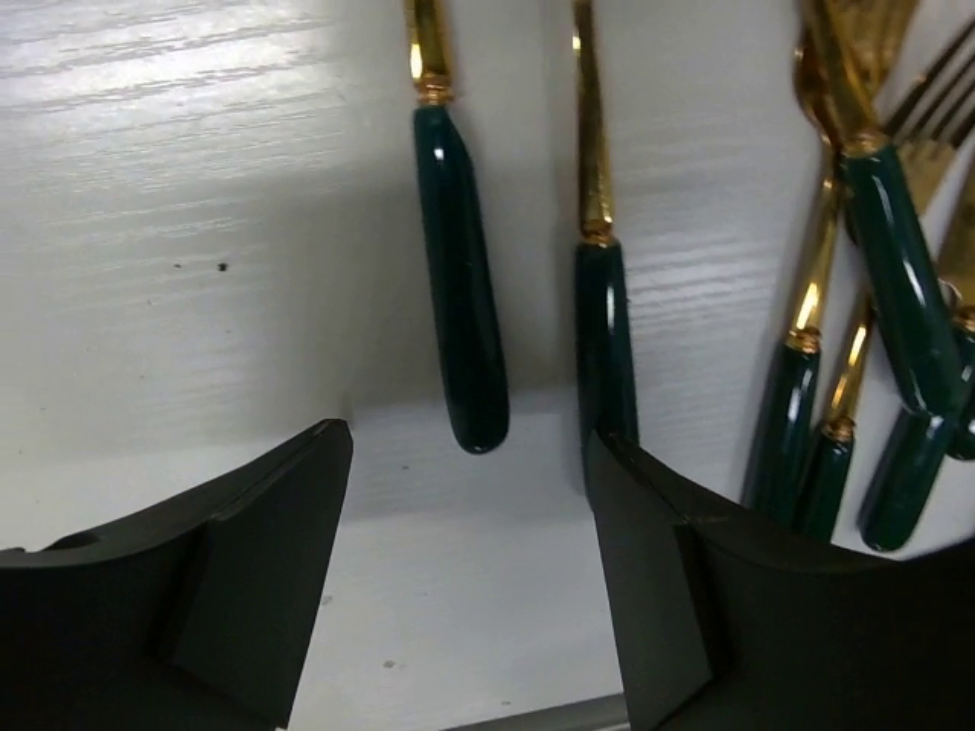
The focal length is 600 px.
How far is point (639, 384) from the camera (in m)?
0.159
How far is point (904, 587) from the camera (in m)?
0.041
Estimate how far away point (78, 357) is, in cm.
13.6
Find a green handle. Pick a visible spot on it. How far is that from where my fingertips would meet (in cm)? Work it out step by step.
Where the fingertips would meet: pixel (463, 438), depth ≈ 14.9 cm
Green handle: pixel (468, 335), depth ≈ 13.6 cm
Ahead = object depth - fingertip depth = 13.6 - 14.9 = -1.3 cm
Right of the fingertips ≈ 0.2 cm
Down from the fingertips ≈ -2.5 cm
Distance = sqrt(ahead^2 + right^2 + down^2) = sqrt((-1.3)^2 + 0.2^2 + (-2.5)^2) = 2.8 cm
